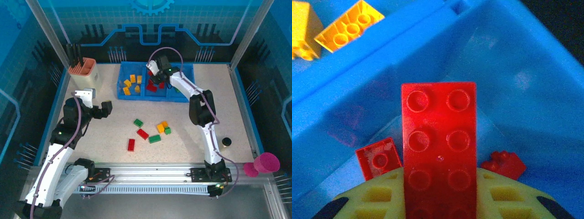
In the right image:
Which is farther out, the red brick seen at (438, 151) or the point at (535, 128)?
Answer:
The point at (535, 128), by depth.
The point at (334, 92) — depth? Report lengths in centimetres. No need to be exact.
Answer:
7 centimeters.
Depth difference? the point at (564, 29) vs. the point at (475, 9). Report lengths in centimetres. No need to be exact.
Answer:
It's 12 centimeters farther away.
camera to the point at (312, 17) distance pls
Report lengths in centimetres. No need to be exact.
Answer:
It's roughly 16 centimeters from the lens.
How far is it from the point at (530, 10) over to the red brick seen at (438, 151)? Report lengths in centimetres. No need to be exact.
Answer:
Estimated: 25 centimeters.
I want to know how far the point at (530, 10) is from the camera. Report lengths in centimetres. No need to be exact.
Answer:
Maybe 23 centimeters.
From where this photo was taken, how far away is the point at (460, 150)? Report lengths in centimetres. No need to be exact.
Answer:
I'd estimate 7 centimeters.
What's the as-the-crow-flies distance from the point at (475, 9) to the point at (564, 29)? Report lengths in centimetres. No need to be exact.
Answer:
~18 centimeters
